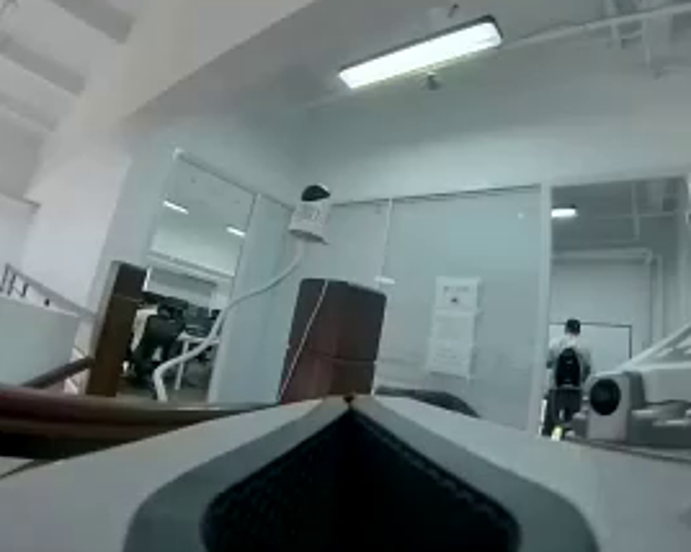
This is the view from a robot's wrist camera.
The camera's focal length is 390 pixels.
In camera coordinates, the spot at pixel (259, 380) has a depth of 3.7 m.
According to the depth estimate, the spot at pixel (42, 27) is 3.0 m from the camera.
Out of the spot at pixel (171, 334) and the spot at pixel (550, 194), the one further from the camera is the spot at pixel (171, 334).
